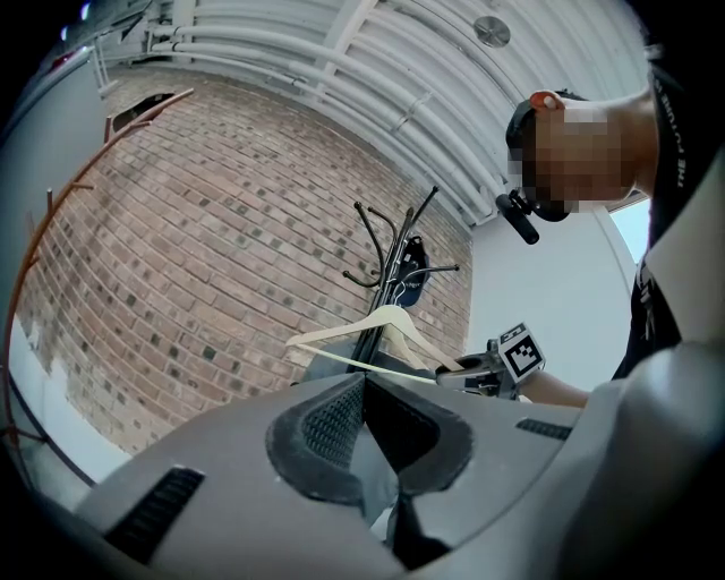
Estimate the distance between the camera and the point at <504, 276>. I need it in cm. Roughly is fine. 110
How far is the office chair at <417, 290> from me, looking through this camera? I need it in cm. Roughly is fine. not in the image
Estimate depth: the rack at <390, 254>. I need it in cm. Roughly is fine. 54
